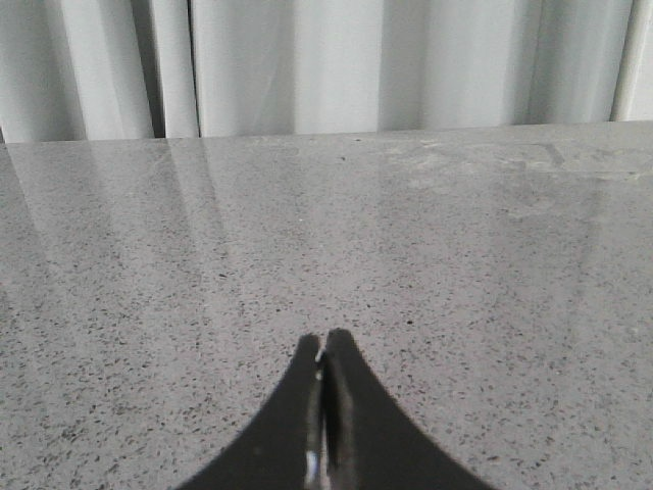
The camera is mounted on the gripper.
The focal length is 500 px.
How far does the surface at (258, 133) sit from the surface at (614, 193)? Use centimetres. Leave out the unit.
41.9
Depth-wise, which is further back, the surface at (400, 206) or the surface at (635, 234)?
surface at (400, 206)
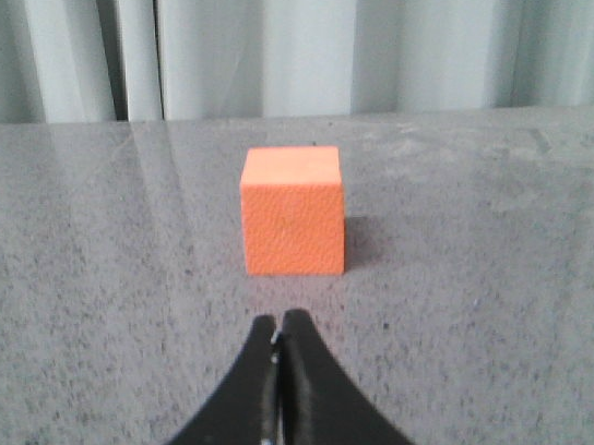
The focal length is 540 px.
How far does the surface at (437, 75) sit from the surface at (384, 67)? Use centimetres. Leave out the unit.
6.3
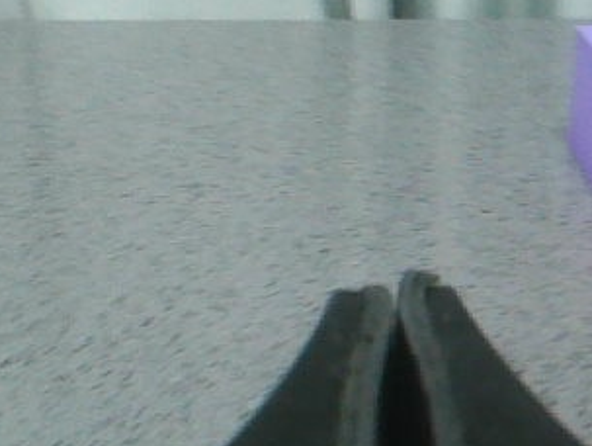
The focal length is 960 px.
How far does the surface at (133, 445) sit from the surface at (83, 394)? Use centimetres. Leave out the unit.
3.0
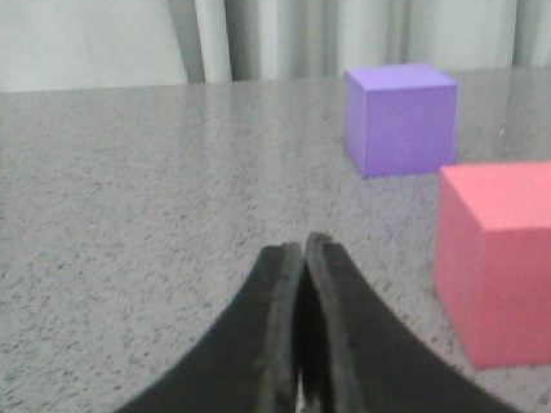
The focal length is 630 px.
How far does the surface at (426, 336) sit from the surface at (324, 39)? Use centimetres. Leave out the unit.
47.3
